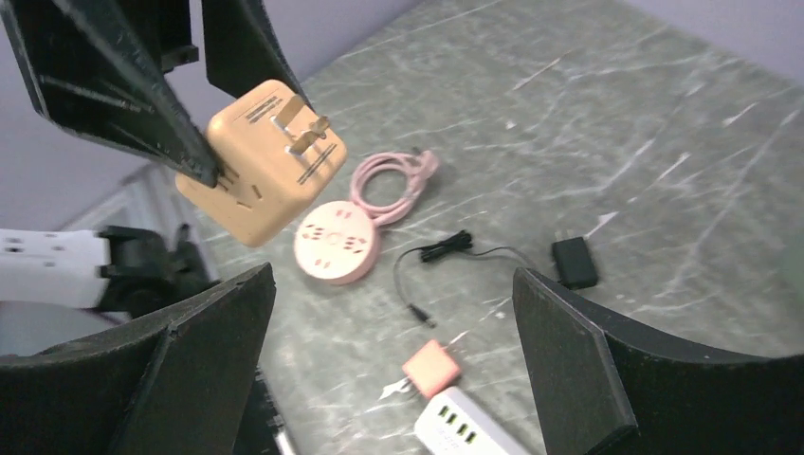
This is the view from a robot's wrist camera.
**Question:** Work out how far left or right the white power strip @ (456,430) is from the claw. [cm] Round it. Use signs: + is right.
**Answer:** +5

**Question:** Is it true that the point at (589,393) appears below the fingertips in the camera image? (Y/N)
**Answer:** Y

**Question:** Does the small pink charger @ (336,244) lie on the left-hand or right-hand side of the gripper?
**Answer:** left

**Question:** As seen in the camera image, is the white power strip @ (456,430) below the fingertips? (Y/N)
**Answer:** Y

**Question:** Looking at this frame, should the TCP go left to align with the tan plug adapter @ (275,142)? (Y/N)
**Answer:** Y

